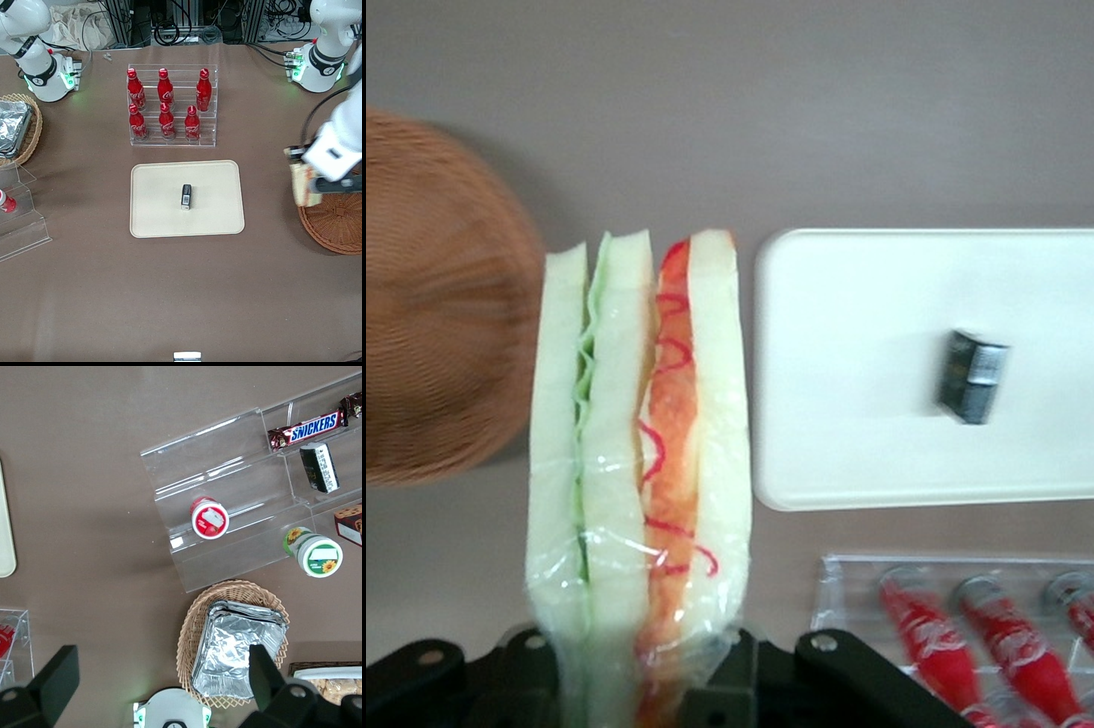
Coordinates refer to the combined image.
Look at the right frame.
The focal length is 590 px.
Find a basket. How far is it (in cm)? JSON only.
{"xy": [368, 290], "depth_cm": 48.5}
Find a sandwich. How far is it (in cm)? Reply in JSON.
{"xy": [636, 472], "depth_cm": 12.5}
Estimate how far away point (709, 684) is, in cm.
10.5
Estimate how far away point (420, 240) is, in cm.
47.5
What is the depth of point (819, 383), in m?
0.54
